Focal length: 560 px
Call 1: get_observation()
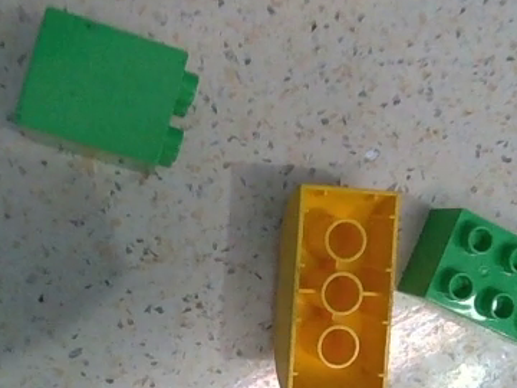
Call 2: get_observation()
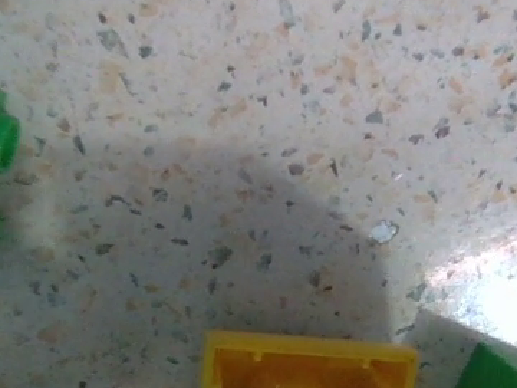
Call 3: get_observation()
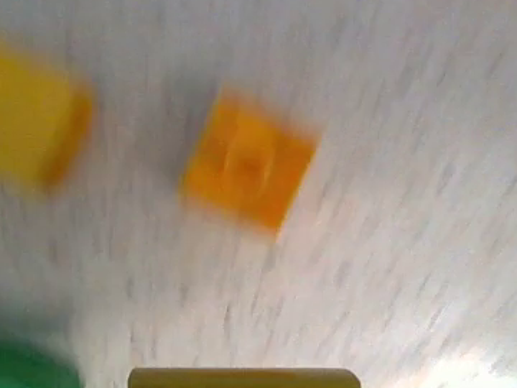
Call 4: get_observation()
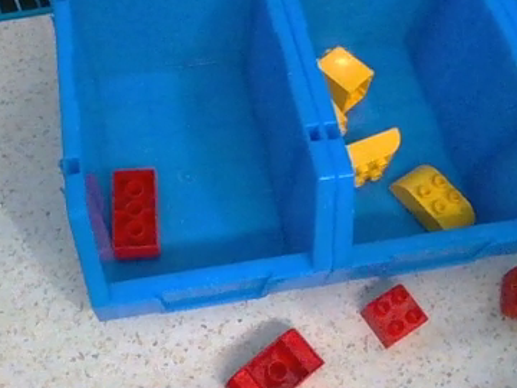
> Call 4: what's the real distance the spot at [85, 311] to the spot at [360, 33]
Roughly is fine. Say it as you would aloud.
three hundred thirty-one millimetres
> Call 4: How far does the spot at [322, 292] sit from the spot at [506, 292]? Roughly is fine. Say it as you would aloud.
one hundred thirty-four millimetres
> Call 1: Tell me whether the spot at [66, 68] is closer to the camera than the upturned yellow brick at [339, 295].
yep
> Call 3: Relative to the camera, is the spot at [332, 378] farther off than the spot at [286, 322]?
nope
